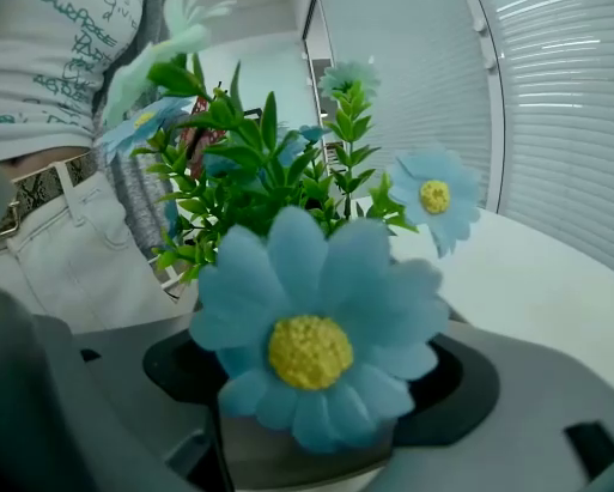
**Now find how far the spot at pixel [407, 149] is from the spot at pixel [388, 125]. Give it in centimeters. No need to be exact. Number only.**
18

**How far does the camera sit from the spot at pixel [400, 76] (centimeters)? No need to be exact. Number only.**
47

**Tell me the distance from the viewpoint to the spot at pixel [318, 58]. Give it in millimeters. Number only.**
1494

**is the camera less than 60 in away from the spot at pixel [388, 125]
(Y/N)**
Y

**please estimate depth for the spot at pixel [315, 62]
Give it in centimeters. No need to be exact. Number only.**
152

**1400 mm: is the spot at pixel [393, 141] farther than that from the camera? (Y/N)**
N

